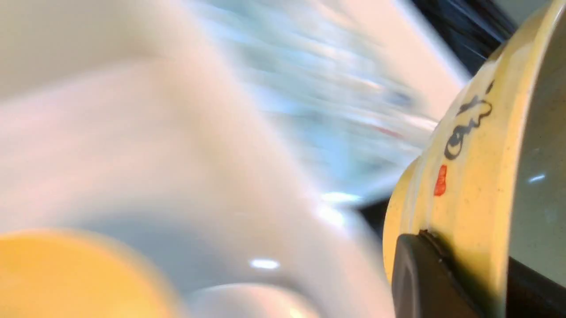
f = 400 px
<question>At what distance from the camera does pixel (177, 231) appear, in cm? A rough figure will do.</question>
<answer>41 centimetres</answer>
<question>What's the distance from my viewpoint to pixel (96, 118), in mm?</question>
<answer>458 millimetres</answer>
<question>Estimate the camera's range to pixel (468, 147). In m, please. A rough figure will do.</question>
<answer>0.10 metres</answer>
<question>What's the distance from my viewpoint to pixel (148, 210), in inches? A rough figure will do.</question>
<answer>16 inches</answer>
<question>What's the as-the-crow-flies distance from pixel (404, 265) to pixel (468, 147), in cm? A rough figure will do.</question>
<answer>4 centimetres</answer>
